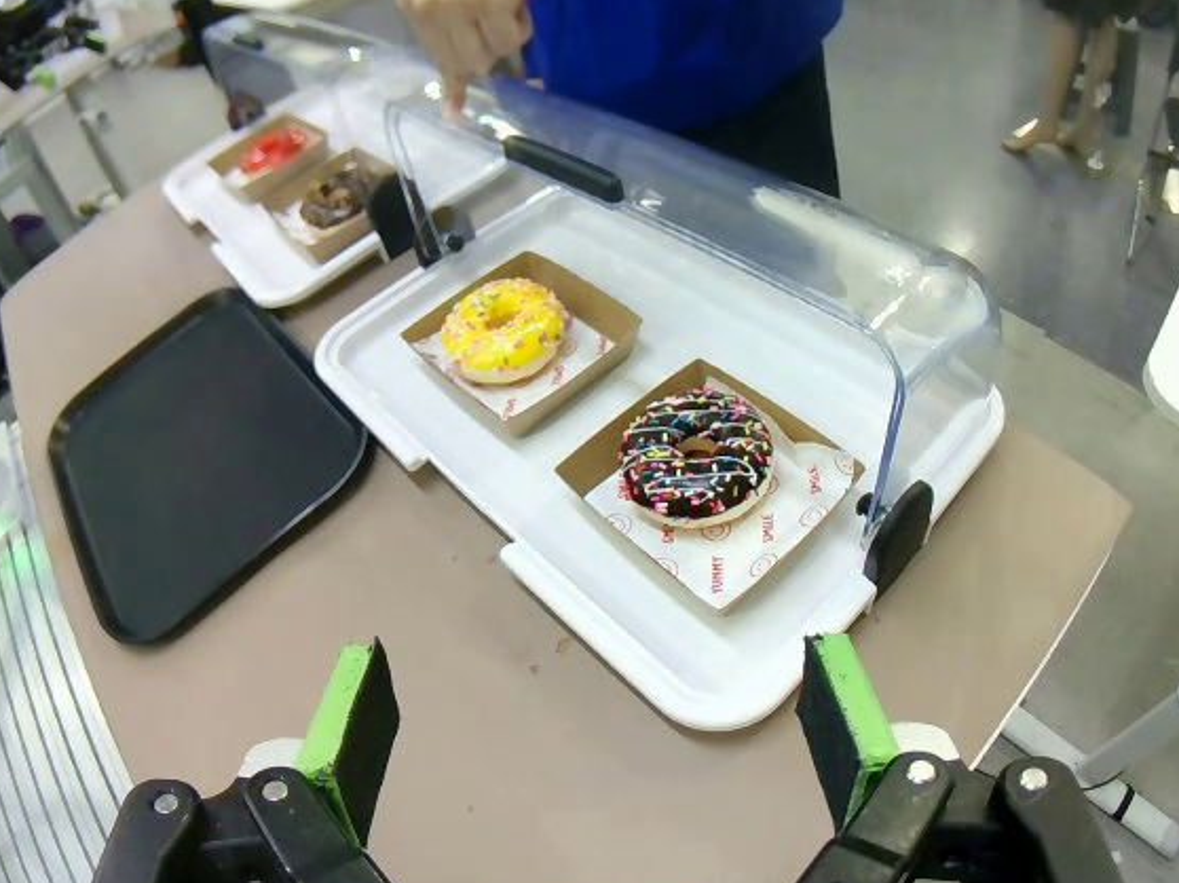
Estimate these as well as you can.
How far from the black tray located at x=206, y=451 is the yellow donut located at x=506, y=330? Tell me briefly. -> Somewhere around 0.277 meters.
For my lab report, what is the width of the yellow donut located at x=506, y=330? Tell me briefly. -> The yellow donut located at x=506, y=330: about 0.087 meters.
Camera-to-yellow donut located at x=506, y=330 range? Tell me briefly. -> It's 0.548 meters away.
